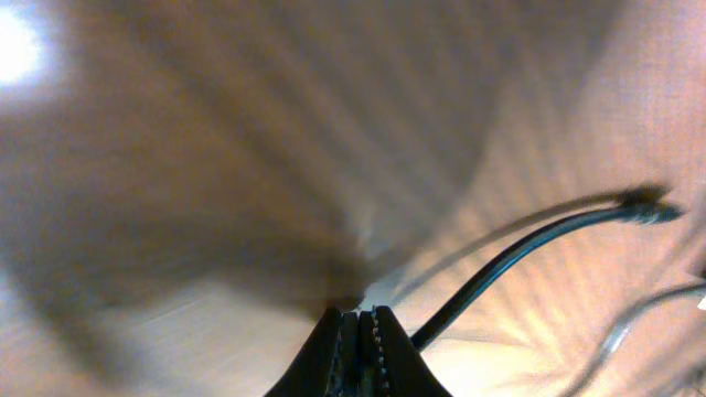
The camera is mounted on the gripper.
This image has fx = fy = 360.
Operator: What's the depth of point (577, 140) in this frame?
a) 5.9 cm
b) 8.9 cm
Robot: b)
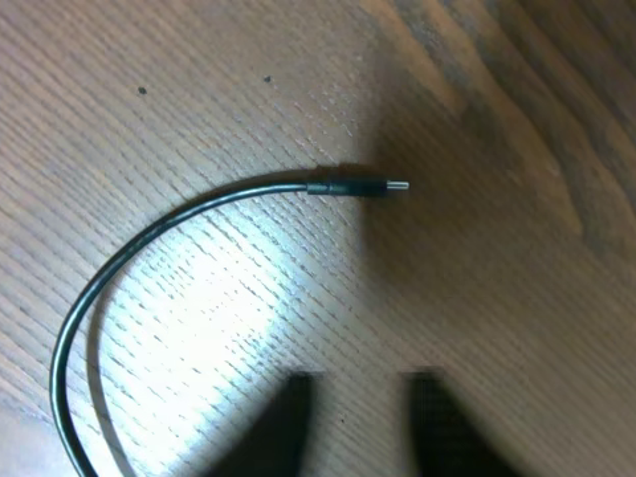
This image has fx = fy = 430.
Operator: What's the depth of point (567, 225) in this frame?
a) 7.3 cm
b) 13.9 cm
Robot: b)
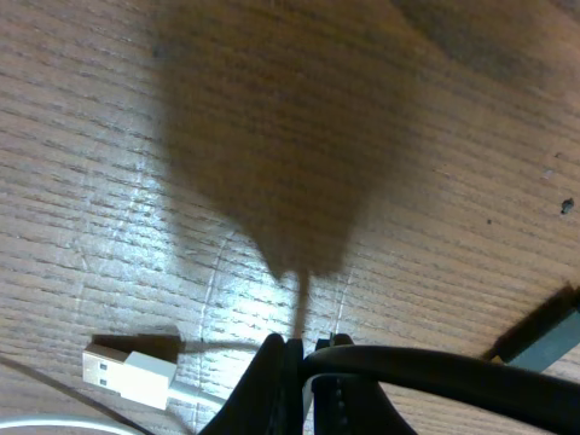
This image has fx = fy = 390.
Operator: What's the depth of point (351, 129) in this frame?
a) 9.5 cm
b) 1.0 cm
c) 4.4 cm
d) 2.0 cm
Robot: a)
